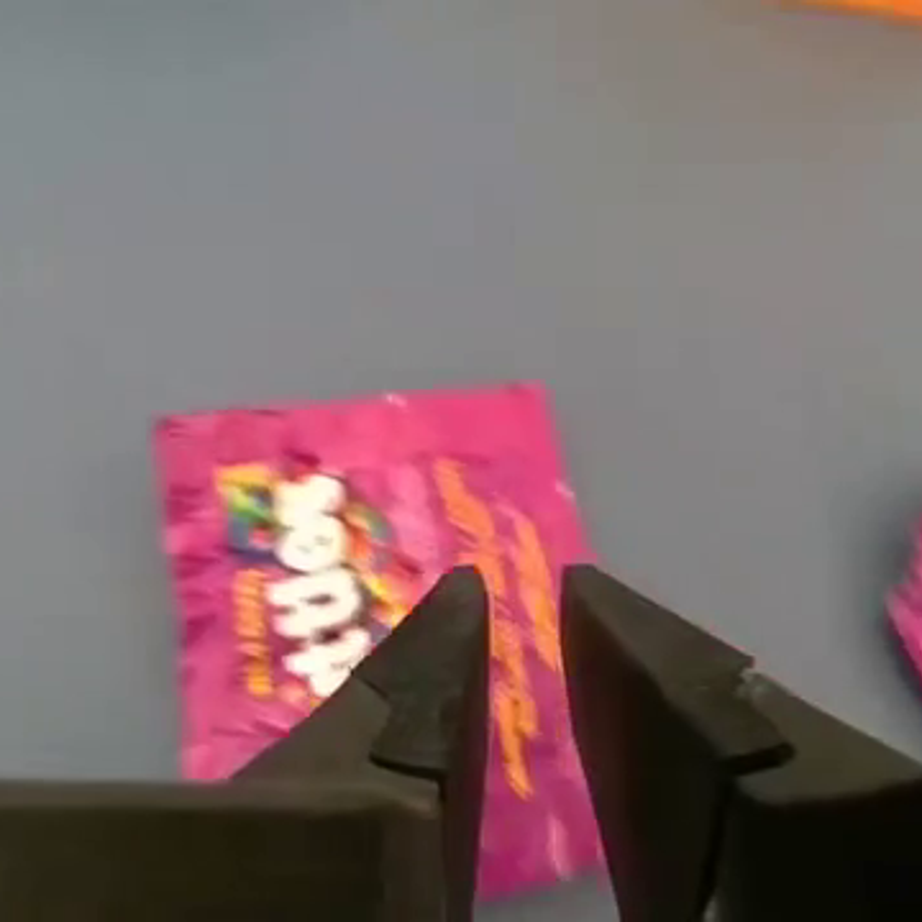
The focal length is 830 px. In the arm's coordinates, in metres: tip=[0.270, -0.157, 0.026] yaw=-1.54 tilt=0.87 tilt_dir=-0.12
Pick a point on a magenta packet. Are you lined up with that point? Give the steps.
Magenta packet: pixel (370, 603)
Going straight down, the gripper lands at: (463, 680)
Offset right in the image ≈ -0.017 m
Offset up in the image ≈ 0.011 m
Image right, in the arm's axes = (cos(yaw), sin(yaw)) = (cos(-1.54), sin(-1.54)) = (0.031, -1.000)
Image up, in the arm's axes = (-sin(yaw), cos(yaw)) = (1.000, 0.031)
Move = offset right × image right + offset up × image up = -0.017 × (0.031, -1.000) + 0.011 × (1.000, 0.031) = (0.010, 0.017) m
Target = tip + move = (0.270, -0.157) + (0.010, 0.017) = (0.280, -0.140) m
Length of the move = √(0.010² + 0.017²) = 0.01972 m
Lined up (within 0.02 m)? 0.01972 < 0.02, so yes
